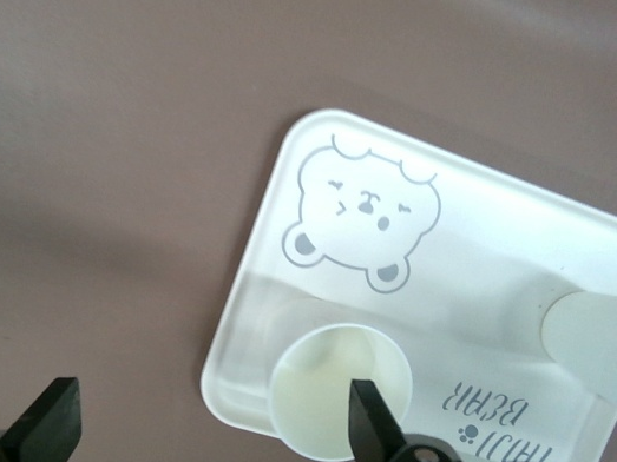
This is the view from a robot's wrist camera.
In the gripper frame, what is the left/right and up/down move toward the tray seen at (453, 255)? Right by 0.157 meters, then up by 0.032 meters
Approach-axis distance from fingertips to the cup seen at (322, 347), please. 0.144 meters
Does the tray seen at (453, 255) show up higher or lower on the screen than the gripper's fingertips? Higher
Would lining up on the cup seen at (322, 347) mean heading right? Yes
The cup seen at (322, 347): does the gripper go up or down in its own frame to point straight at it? Down
